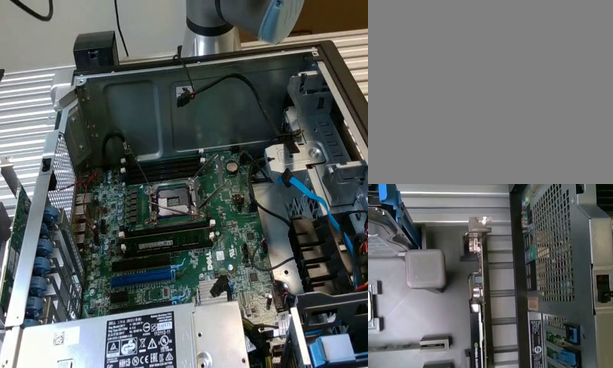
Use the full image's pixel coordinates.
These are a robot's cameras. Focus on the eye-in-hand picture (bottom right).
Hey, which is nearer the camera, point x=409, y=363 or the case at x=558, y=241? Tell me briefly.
It looks like the case at x=558, y=241 is nearer.
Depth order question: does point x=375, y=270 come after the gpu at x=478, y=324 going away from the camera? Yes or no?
yes
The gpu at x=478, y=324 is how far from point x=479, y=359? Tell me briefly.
Around 4cm.
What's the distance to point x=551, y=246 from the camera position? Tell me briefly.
The camera is 23cm from point x=551, y=246.
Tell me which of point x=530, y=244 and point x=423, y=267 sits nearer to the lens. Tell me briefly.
Point x=423, y=267 is closest.
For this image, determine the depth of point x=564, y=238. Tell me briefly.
That's 20cm.
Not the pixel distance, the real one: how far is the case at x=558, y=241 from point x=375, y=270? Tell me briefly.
23cm or so.
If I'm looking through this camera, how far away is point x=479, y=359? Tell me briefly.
Looks like 23cm.
